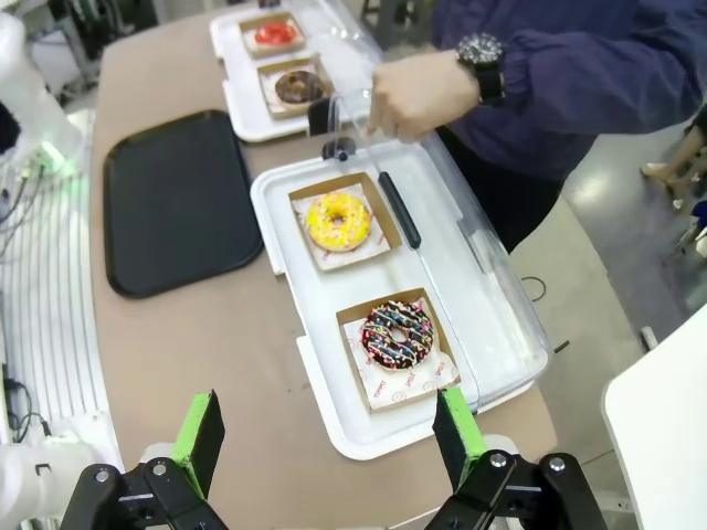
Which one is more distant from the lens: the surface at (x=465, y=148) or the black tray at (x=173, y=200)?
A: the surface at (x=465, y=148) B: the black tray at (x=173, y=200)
A

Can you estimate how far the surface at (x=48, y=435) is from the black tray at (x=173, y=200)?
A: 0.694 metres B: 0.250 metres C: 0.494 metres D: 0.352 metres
C

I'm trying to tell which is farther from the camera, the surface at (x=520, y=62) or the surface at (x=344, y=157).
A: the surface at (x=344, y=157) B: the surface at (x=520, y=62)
A

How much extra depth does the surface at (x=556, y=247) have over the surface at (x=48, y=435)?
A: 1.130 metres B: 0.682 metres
A

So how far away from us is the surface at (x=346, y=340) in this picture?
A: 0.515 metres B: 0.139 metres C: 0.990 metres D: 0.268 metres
A

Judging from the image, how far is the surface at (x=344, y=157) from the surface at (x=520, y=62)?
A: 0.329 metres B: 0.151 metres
A

